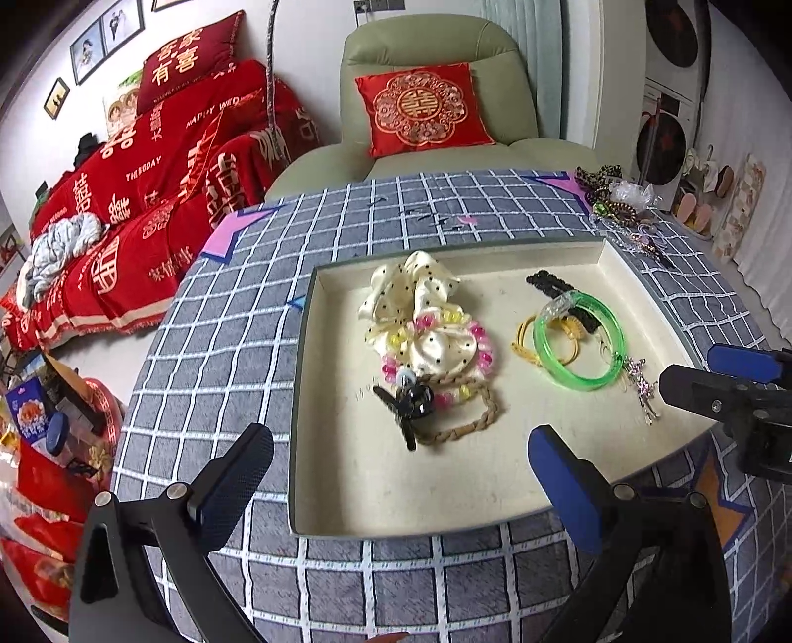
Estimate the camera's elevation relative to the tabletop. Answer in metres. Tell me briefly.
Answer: The camera is at 0.184 meters.
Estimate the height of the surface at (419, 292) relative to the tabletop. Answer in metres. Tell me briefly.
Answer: It's 0.039 meters up.
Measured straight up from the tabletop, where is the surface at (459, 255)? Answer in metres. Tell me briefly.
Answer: It's 0.025 meters up.
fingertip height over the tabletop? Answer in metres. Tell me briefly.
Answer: The drop is 0.061 meters.
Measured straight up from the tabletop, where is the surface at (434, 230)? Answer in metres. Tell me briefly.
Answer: Its height is 0.000 meters.
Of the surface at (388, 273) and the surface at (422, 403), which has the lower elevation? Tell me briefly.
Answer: It's the surface at (422, 403).
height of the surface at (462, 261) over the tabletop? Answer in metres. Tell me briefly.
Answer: It's 0.019 meters up.
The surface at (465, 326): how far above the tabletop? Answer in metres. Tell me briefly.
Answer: It's 0.027 meters up.
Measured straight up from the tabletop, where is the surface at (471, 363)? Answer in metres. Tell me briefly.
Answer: Its height is 0.017 meters.
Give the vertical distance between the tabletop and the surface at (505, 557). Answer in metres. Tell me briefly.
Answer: Its height is 0.000 meters.
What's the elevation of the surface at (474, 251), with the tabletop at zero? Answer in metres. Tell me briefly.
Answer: Its height is 0.027 meters.
